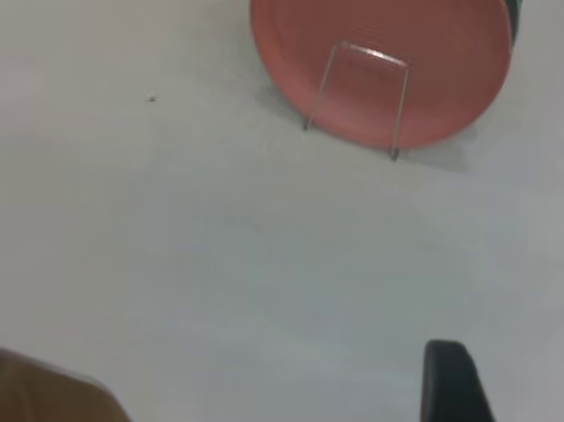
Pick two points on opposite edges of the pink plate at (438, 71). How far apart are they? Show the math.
True span ≈ 20.2 cm
Edge pixels: (268, 74), (506, 74)
Apparent span = 506 - 268 = 238 px
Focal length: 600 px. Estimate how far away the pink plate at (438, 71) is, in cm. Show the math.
Distance = focal length × true span / apparent span = 600 × 20.2 / 238 = 50.9 cm
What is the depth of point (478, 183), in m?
0.537
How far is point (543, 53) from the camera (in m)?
0.631
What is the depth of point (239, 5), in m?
0.612
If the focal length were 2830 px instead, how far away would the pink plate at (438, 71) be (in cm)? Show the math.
Distance = focal length × true span / apparent span = 2830 × 20.2 / 238 = 240.2 cm
